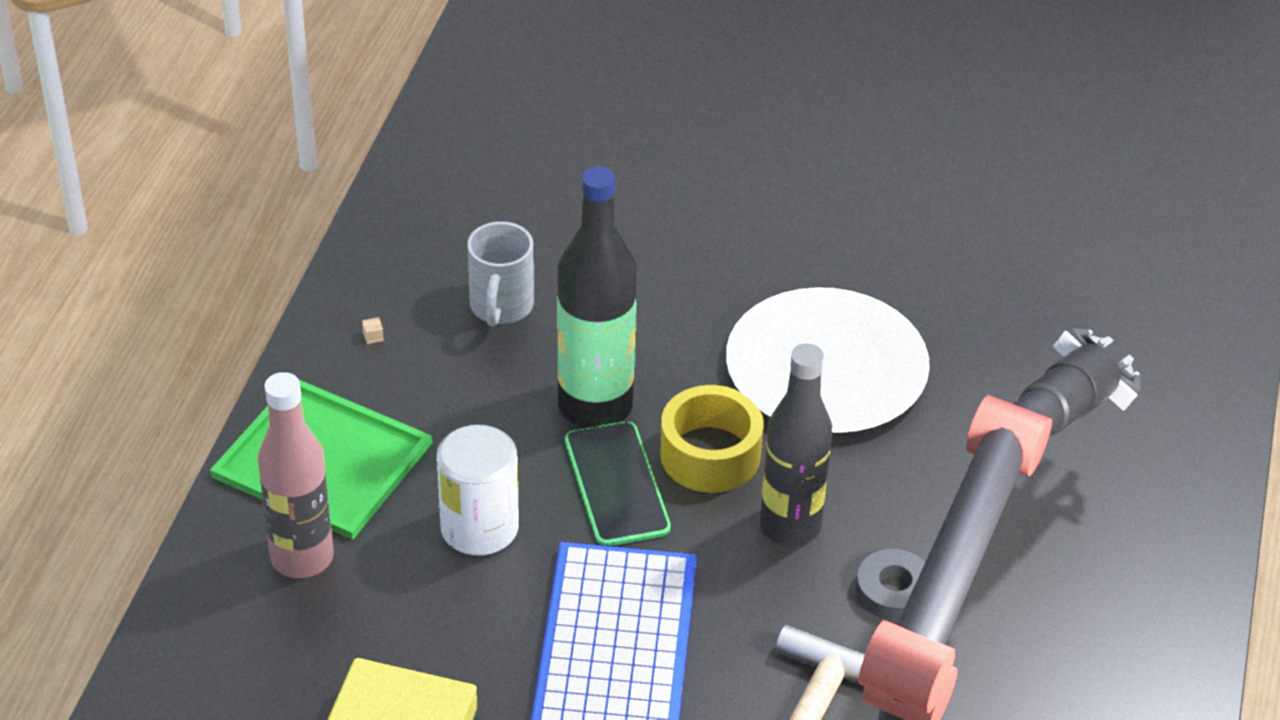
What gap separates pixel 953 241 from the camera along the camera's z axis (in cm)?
268.8

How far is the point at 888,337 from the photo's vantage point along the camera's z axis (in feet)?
8.420

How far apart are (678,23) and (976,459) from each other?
3.126 feet

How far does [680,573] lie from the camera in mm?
2329

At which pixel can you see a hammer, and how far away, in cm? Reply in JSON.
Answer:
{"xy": [827, 670], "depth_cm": 224.2}

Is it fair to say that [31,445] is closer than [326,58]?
Yes

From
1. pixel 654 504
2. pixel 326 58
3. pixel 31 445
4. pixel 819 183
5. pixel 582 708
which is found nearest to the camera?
pixel 582 708

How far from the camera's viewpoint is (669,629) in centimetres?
228.2

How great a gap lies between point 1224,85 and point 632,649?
1.096 meters

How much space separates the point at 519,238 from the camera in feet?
8.448

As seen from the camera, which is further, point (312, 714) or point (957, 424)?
point (957, 424)

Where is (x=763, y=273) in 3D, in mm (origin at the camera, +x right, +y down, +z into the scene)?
(132, -92, 2646)

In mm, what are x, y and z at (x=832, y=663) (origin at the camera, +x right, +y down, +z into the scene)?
(175, 275, 2248)

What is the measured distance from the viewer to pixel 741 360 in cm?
253.3

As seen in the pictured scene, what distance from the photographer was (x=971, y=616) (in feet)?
7.619

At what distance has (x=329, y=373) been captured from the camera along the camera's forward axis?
8.291ft

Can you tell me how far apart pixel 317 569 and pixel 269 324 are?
1.452m

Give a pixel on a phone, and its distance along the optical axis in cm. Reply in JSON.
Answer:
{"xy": [617, 484], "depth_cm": 241.8}

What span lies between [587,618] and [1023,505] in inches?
17.86
